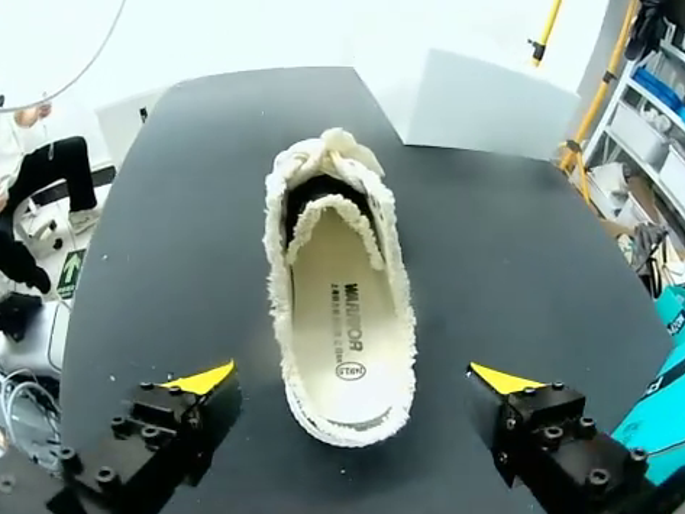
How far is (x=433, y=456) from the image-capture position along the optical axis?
15.8cm

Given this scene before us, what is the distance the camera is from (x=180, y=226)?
0.26m

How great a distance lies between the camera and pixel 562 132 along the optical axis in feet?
1.26

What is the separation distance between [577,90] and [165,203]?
2308 millimetres

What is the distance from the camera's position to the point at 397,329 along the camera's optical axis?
0.16 meters

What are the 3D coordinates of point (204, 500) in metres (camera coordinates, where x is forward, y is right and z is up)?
(0.126, -0.086, -0.147)

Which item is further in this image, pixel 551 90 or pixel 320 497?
pixel 551 90

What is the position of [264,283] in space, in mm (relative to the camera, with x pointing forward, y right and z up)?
(231, -61, -20)

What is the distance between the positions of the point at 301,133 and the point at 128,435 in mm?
382

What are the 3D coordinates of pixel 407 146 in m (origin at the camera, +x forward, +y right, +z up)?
(0.381, 0.085, 0.147)

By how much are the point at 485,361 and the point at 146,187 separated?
383 millimetres

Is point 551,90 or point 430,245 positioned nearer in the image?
point 430,245

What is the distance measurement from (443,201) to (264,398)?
26.2 cm

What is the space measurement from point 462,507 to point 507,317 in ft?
0.52

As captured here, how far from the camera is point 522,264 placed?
0.891 feet

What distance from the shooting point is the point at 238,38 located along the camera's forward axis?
1044 mm

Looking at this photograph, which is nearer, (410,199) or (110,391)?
(110,391)

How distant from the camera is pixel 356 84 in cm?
51.9

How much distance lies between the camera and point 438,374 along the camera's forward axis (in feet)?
0.65

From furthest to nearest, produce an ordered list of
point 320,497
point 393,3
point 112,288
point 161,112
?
point 393,3 > point 161,112 > point 112,288 > point 320,497

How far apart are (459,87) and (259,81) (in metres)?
0.38

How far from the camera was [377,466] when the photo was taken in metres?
0.15

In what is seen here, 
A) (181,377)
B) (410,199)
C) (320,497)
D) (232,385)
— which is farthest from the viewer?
(410,199)
